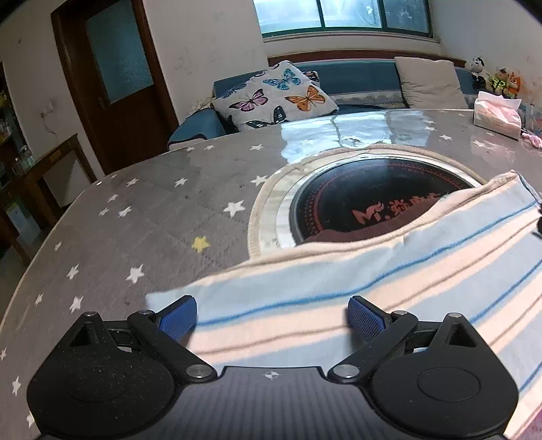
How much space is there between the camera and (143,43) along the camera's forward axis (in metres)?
1.274

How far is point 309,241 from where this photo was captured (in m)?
0.219

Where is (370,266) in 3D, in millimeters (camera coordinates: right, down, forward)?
(74, 21, 179)

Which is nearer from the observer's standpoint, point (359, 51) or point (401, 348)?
point (401, 348)

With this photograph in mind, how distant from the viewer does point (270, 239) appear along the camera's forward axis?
233 millimetres

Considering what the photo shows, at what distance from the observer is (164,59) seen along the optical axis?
4.568 feet

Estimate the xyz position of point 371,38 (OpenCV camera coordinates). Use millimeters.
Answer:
(970, -1968, 1735)

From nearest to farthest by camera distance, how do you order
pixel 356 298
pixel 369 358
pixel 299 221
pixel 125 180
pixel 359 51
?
1. pixel 369 358
2. pixel 356 298
3. pixel 299 221
4. pixel 125 180
5. pixel 359 51

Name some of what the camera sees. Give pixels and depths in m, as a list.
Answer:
- garment [356,288]: 0.168 m
- grey starry tablecloth [136,210]: 0.330 m
- round black hob [373,200]: 0.251 m
- blue sofa [356,78]: 1.472 m
- butterfly cushion [274,96]: 1.288 m

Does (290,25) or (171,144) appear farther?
(290,25)

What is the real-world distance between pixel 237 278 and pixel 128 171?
0.453 metres

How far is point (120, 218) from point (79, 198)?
265 mm

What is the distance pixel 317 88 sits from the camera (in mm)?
1346

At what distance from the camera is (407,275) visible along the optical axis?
0.550 ft

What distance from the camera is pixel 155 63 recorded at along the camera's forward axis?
1389mm

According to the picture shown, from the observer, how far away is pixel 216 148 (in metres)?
0.447

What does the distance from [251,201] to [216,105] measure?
1.377 metres

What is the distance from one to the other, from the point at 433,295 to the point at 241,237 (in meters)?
0.175
